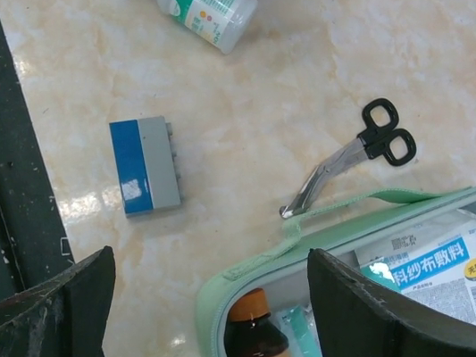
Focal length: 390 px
Of the small white bottle located at [213, 12] and the brown medicine bottle located at [255, 340], the one the claw is nearest to is the brown medicine bottle.
